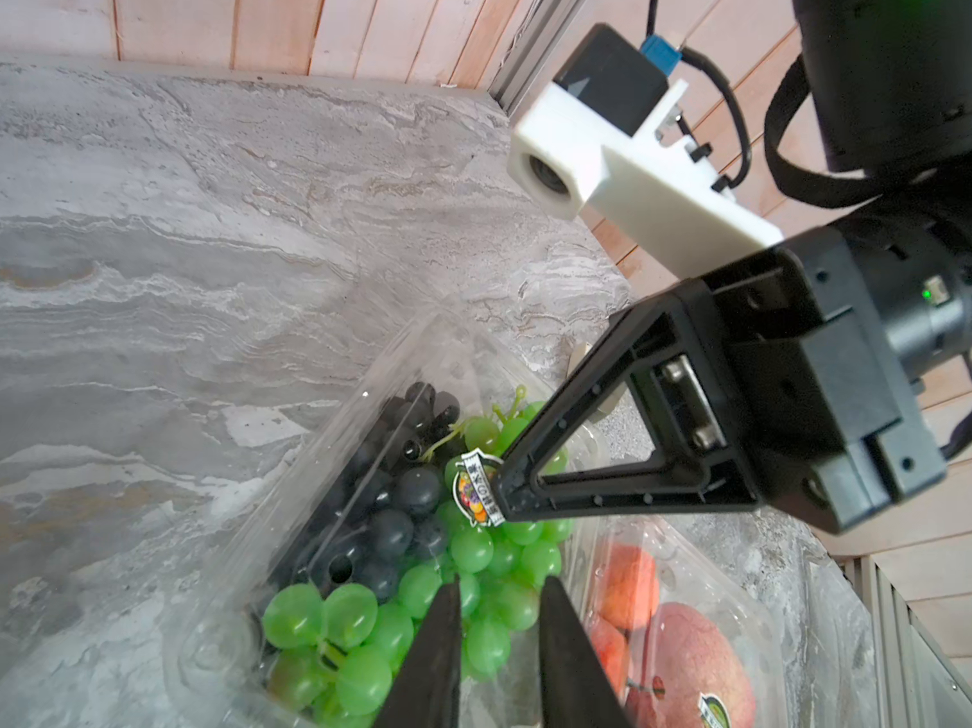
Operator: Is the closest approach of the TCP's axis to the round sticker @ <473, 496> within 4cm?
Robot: Yes
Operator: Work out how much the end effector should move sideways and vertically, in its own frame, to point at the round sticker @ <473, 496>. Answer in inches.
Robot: Left by 0.4in, then down by 0.8in
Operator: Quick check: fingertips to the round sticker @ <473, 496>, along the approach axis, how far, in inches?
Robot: 1.9in
